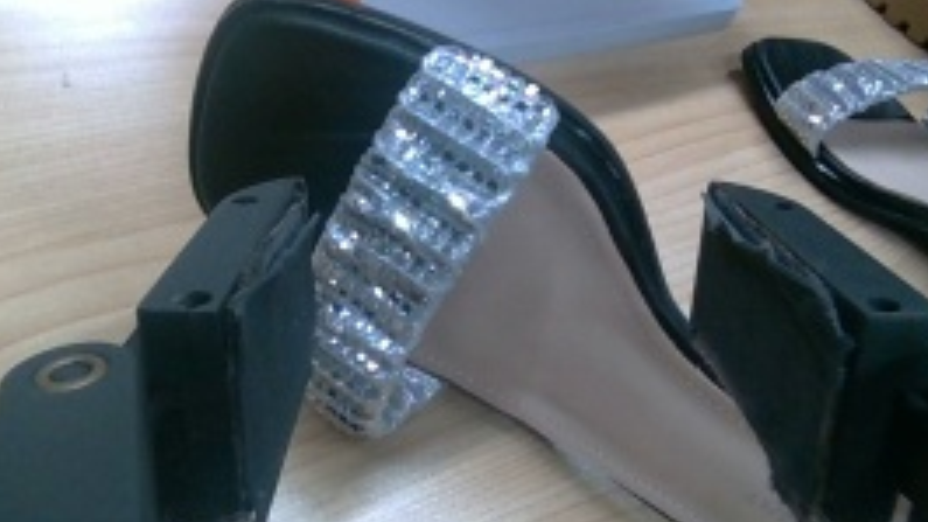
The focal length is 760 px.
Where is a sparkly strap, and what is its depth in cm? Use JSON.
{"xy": [460, 134], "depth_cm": 15.4}
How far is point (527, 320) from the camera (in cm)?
19.7
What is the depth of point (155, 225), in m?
0.23
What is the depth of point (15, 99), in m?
0.24
